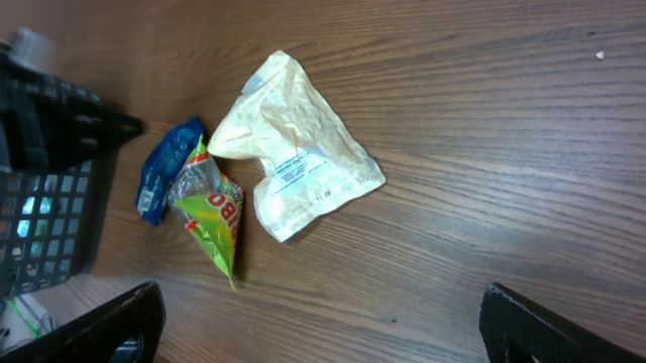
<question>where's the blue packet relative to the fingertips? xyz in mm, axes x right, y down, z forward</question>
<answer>[-215, -60, 360]</answer>
